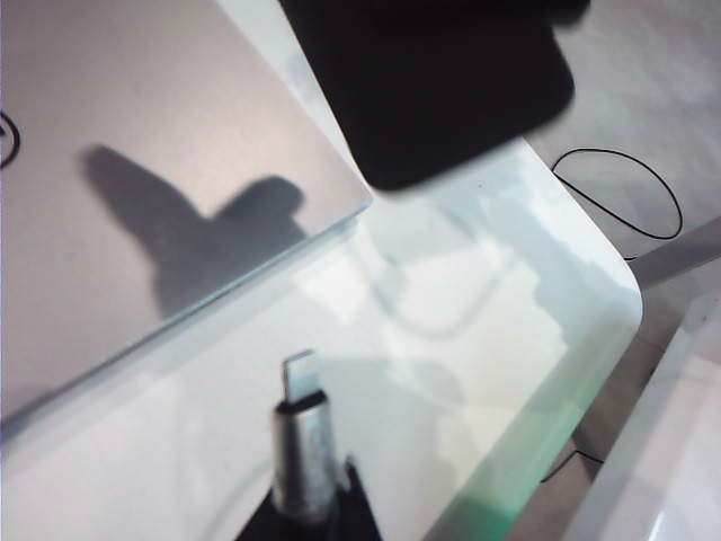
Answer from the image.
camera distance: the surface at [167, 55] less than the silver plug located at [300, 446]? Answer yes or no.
No.
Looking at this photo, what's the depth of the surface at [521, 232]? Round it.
Roughly 38 centimeters.
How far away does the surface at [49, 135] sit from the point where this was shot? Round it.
Roughly 23 centimeters.
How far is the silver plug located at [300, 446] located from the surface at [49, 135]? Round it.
Roughly 22 centimeters.
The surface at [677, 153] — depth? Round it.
Roughly 204 centimeters.
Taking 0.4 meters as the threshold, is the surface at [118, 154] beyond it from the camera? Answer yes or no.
No.
